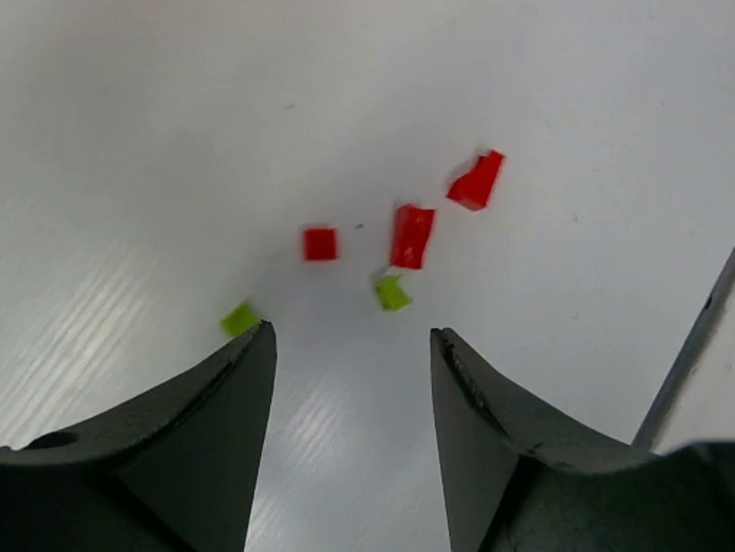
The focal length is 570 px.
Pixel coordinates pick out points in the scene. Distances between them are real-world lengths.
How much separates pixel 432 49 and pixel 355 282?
0.452ft

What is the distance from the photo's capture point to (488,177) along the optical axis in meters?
0.305

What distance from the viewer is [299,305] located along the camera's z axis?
0.953 ft

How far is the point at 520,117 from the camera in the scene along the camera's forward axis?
329mm

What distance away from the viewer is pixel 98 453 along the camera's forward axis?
68mm

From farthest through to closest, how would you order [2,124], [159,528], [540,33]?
[540,33] > [2,124] > [159,528]

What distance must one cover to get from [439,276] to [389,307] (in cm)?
3.7

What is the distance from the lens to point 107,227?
0.874 ft

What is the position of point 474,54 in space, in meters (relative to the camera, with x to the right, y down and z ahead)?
(0.061, -0.127, 0.322)

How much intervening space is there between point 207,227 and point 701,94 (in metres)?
0.327

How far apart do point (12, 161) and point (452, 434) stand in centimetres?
24.4

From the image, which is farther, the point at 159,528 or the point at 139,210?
the point at 139,210

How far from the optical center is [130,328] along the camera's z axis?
0.268 meters

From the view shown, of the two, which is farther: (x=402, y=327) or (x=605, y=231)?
(x=605, y=231)

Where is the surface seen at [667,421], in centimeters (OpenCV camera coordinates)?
(18.7, 9.0, 34.8)

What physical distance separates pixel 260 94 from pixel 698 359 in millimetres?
311

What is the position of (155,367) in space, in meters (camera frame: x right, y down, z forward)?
(-0.101, 0.044, 0.271)

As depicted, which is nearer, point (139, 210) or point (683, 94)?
point (139, 210)

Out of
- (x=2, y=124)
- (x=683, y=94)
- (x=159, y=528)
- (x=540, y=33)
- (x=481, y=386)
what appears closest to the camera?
(x=159, y=528)

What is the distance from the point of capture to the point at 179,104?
0.907 ft

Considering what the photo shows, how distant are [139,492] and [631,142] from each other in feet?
1.181

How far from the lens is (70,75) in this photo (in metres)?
0.263

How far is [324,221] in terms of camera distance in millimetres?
295
